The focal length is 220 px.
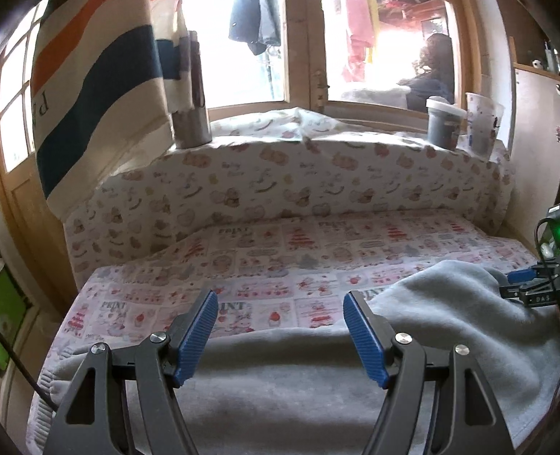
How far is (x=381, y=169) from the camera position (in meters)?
0.362

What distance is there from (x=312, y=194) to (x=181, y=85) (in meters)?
0.280

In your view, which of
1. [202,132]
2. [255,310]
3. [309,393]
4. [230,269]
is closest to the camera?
[309,393]

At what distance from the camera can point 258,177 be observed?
1.174 ft

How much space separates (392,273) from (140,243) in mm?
460

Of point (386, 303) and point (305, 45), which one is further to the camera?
point (305, 45)

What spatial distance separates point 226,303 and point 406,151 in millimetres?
393

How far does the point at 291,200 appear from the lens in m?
0.383

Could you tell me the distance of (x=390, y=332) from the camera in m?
0.075

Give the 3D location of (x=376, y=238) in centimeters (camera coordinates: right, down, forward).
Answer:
(16.0, 1.7, 34.3)

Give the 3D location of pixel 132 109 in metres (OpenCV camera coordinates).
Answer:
(-0.124, -0.101, 0.138)

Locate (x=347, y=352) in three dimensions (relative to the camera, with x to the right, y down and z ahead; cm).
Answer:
(5.3, 9.6, 14.7)

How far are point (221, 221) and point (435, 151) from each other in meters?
0.449

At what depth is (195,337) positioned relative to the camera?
0.080m

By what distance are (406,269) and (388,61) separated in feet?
3.328

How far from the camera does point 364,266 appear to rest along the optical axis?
0.289 meters

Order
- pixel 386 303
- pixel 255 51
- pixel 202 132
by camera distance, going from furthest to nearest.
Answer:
pixel 255 51 → pixel 202 132 → pixel 386 303

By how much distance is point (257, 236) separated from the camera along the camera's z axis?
356 mm

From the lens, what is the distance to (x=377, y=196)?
0.394 m

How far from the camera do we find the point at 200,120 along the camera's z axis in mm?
333

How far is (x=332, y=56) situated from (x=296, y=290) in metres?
0.931

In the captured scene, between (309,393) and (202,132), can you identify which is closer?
(309,393)

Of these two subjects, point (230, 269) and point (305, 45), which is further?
point (305, 45)
